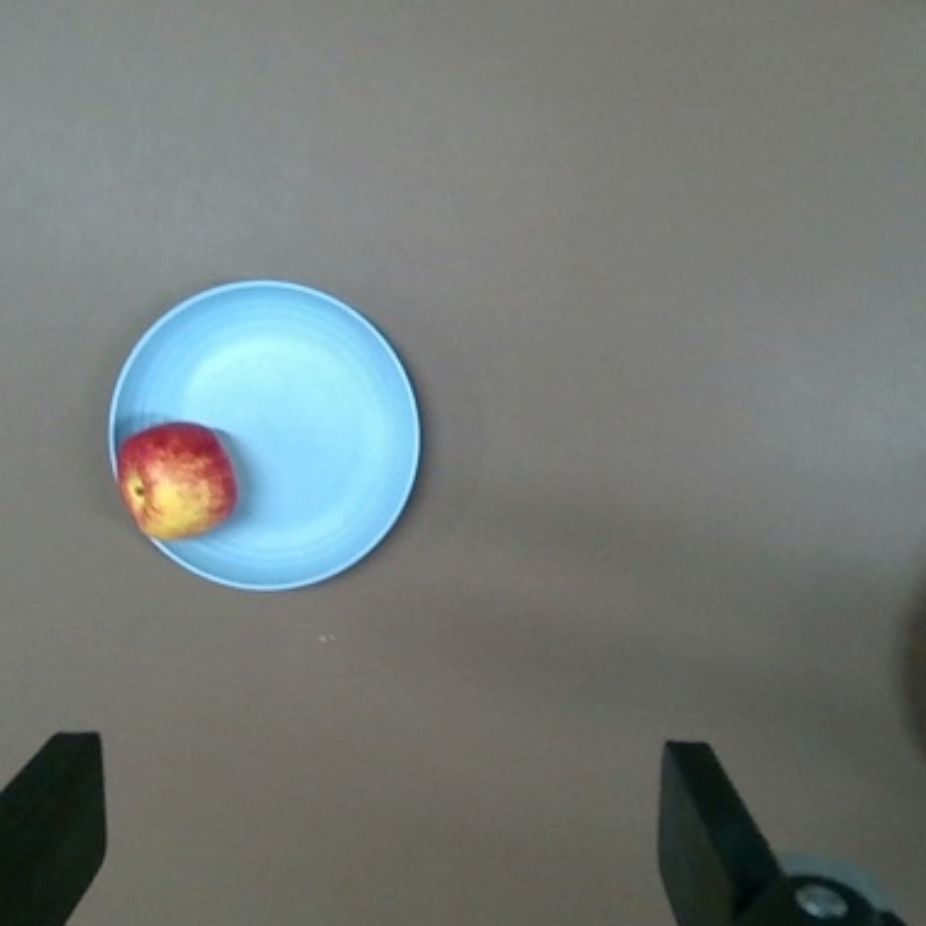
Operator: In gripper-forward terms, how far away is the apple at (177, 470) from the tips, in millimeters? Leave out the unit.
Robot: 408
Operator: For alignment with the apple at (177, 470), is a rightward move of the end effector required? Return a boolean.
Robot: false
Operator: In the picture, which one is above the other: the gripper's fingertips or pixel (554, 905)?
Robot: the gripper's fingertips
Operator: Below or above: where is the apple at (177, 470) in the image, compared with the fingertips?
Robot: above
